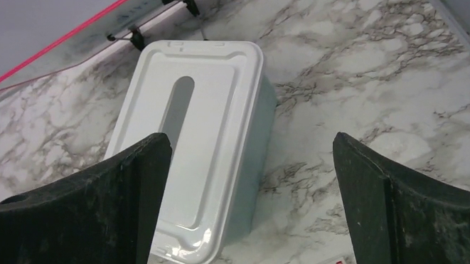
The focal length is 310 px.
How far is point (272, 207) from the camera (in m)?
0.49
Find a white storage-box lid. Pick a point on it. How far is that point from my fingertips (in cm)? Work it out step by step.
Where the fingertips would meet: pixel (250, 140), depth: about 14.9 cm
White storage-box lid: pixel (193, 90), depth: about 42.6 cm
Ahead = object depth - fingertip depth = 42.6 - 14.9 = 27.7 cm
Right of the fingertips: about -8.8 cm
Down from the fingertips: about -3.4 cm
Straight-line distance = sqrt(ahead^2 + right^2 + down^2) = sqrt(27.7^2 + (-8.8)^2 + (-3.4)^2) = 29.3 cm
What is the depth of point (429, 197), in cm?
7.1
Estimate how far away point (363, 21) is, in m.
0.54
